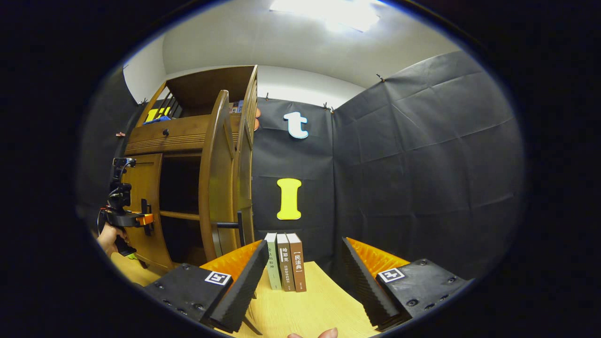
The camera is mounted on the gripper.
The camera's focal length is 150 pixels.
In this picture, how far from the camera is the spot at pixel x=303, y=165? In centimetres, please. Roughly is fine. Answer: 115 cm
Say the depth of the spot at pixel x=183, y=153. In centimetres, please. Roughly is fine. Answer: 39 cm
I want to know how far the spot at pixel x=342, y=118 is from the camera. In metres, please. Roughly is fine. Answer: 1.21 m
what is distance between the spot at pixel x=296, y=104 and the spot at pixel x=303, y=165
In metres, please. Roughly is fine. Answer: 0.69 m
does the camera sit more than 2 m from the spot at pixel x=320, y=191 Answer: no
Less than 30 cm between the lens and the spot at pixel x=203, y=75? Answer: no
